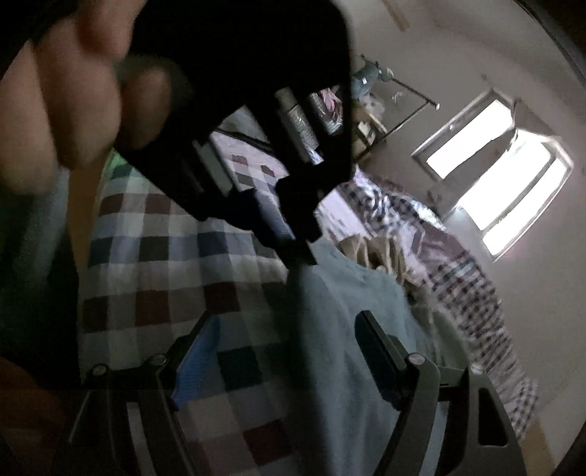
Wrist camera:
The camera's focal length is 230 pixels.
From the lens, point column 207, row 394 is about 9 centimetres away.
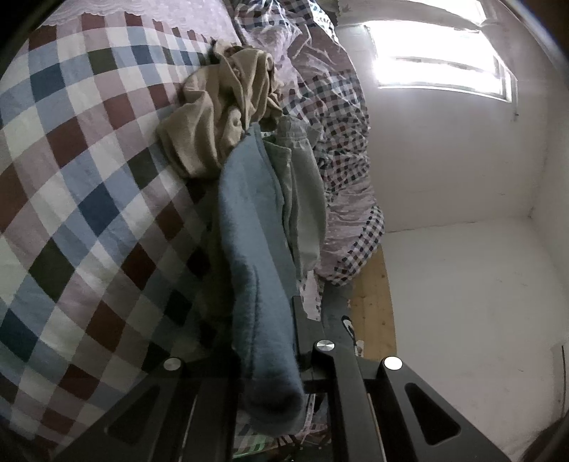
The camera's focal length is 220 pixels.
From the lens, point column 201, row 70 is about 20 centimetres away.
